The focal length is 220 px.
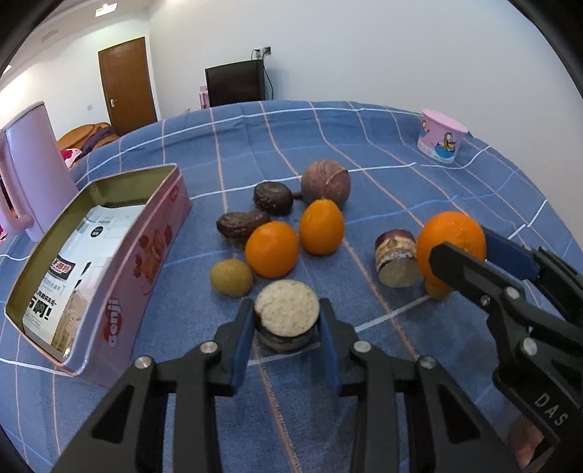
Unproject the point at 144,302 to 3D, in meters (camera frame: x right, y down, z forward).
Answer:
(-0.102, 0.039, 0.136)

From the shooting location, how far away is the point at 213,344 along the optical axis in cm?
7.8

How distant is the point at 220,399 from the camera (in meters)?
0.10

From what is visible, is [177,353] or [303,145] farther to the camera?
[303,145]

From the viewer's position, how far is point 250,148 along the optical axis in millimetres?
314

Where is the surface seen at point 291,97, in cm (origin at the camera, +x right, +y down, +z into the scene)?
(4.6, -105.9, 130.2)

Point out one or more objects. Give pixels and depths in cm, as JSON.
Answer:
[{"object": "tablecloth", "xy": [383, 146], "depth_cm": 34.6}, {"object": "tin", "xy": [146, 262], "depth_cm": 14.2}]

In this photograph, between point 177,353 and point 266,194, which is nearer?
point 177,353

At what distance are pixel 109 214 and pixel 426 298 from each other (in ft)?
1.12

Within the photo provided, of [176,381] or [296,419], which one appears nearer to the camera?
[176,381]

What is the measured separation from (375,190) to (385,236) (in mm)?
113

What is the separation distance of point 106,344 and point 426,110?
555 millimetres

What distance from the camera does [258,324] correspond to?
10.8 centimetres

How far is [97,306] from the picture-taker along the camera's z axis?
0.293 ft

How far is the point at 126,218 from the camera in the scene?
0.680 feet

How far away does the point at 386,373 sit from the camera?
61 mm

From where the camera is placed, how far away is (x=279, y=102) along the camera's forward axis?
34.0 cm

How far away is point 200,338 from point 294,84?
5.296 feet
